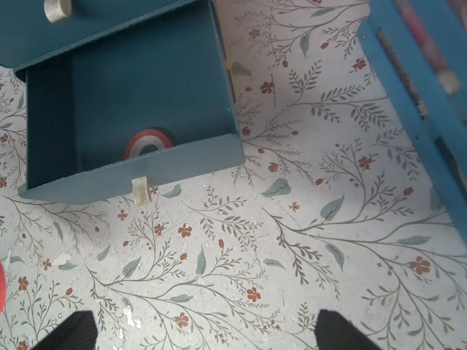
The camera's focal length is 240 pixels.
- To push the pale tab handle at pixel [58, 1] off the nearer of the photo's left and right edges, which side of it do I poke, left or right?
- Right
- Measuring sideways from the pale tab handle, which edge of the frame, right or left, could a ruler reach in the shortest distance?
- Left
